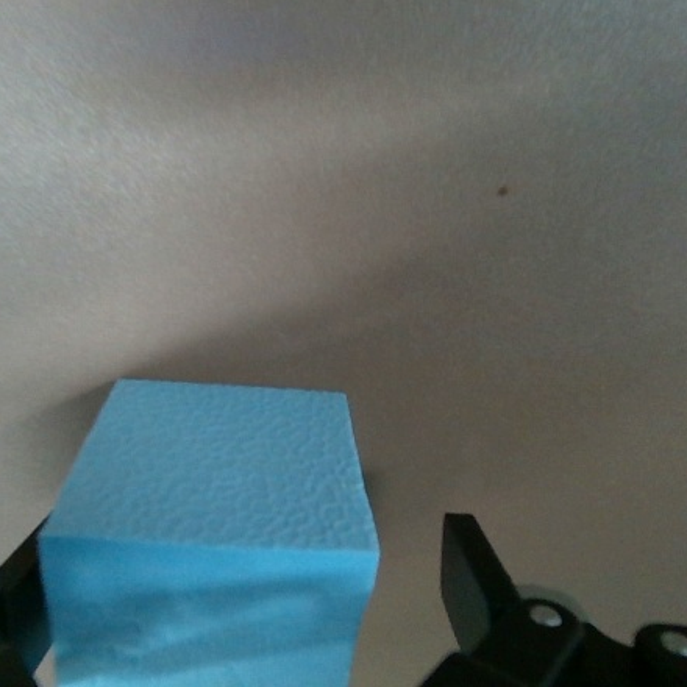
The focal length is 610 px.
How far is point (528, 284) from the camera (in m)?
0.146
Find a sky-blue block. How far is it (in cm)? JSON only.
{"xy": [210, 539], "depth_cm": 10.6}
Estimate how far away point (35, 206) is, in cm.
13.4
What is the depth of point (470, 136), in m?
0.133
